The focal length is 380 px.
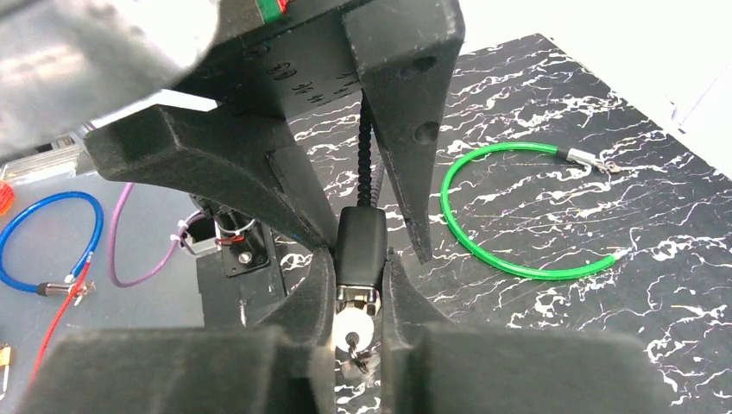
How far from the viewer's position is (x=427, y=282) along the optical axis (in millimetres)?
528

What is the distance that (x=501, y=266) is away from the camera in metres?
0.524

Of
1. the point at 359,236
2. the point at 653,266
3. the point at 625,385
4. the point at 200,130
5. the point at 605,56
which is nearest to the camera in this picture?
the point at 625,385

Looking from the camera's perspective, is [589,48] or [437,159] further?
[589,48]

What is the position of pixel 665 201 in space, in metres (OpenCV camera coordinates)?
(0.459, -0.015, 0.569)

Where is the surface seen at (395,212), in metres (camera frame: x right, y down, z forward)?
(0.047, 0.003, 0.604)

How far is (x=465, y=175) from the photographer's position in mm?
637

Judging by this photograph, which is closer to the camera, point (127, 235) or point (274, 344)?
point (274, 344)

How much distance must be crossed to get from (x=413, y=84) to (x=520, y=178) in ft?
1.945

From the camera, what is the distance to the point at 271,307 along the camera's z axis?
0.532 meters

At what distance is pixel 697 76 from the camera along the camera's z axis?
0.601 metres

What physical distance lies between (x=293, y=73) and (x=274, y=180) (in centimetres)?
3.6

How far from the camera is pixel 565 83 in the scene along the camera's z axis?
2.480ft

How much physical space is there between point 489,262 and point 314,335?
50.0cm

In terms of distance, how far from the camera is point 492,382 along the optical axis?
0.100 feet

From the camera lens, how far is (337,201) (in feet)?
2.072

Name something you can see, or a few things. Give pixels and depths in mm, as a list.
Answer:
- key (356, 331): 118 mm
- lock (359, 246): 129 mm

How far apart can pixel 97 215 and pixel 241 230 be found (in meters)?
0.288
